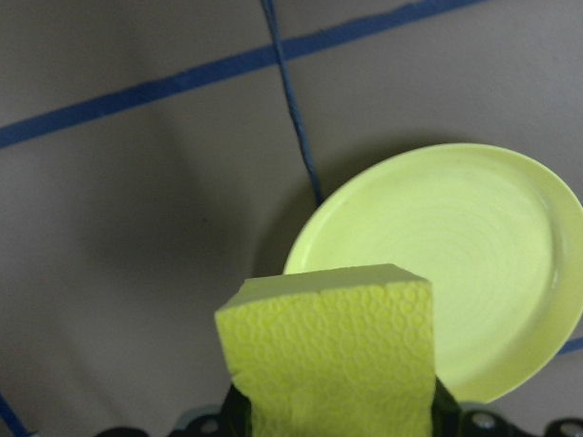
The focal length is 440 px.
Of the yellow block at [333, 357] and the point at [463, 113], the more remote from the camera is the point at [463, 113].
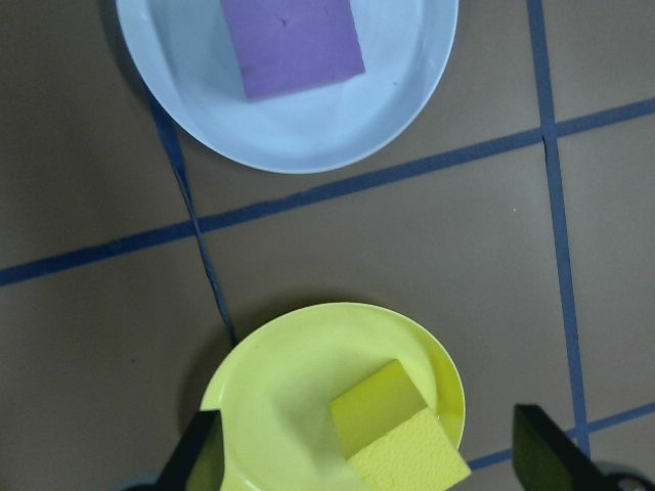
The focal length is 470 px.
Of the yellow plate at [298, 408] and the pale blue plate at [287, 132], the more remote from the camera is the yellow plate.
